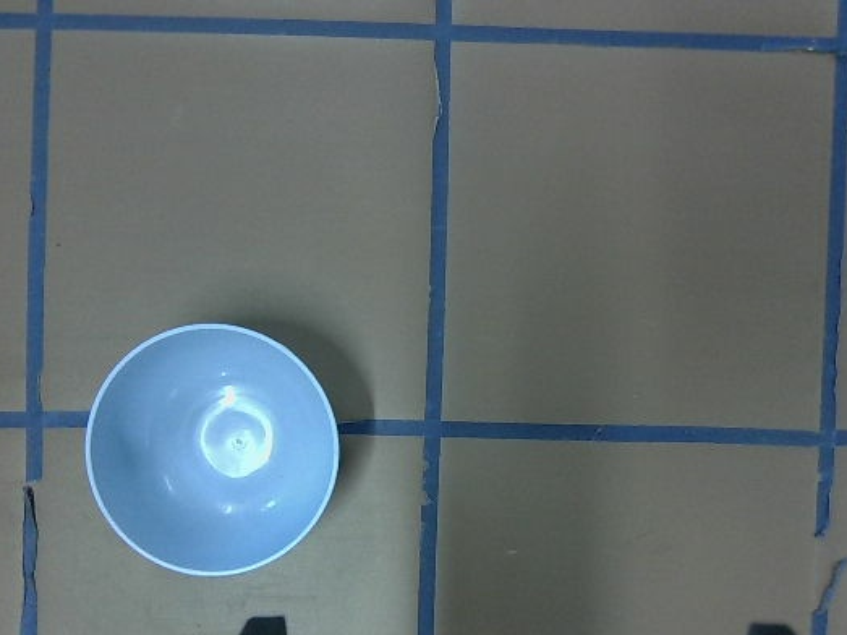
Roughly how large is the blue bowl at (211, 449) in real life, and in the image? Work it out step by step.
Physical size ≈ 13.4 cm
Opposite edges: (86, 449), (337, 449)
Apparent size = 337 - 86 = 251 px
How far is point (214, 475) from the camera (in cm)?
45.3
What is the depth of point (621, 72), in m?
0.453
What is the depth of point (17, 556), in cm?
46.1
